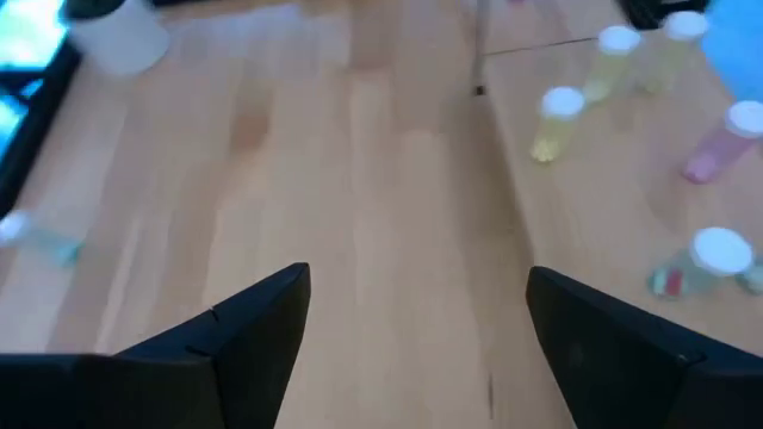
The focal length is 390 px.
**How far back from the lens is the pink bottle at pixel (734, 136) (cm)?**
24.5 cm

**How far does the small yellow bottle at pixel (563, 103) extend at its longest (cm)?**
6.2 cm

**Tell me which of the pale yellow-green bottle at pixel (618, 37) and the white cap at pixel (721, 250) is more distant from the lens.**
the pale yellow-green bottle

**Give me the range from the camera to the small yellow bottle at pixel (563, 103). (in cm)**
26.7 cm

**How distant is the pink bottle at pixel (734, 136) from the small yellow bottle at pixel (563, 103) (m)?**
0.107 m

